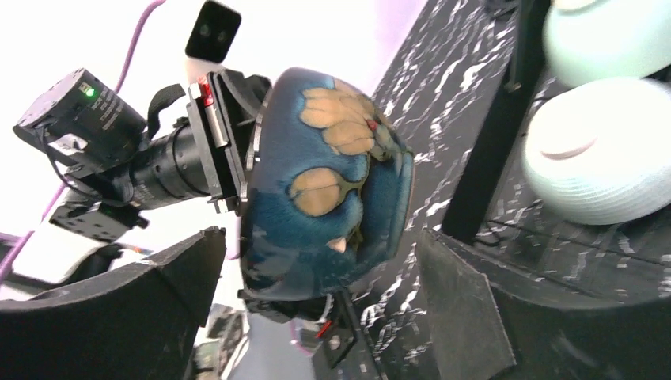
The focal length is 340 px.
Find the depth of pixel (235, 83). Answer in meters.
0.228 meters
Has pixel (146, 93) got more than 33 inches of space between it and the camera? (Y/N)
N
